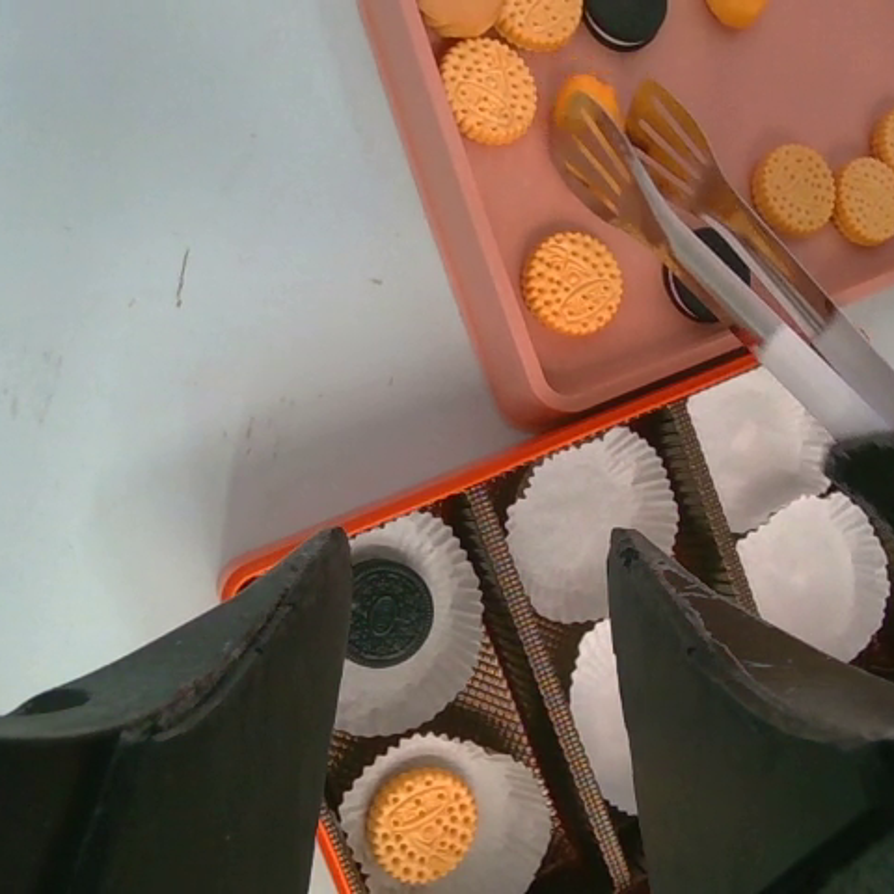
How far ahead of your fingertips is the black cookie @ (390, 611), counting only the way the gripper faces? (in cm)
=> roughly 8.4 cm
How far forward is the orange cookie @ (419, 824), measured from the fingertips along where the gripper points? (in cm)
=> roughly 1.3 cm
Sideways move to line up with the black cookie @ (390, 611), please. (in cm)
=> left by 3.9 cm
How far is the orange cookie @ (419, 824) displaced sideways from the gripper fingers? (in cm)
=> left by 2.7 cm
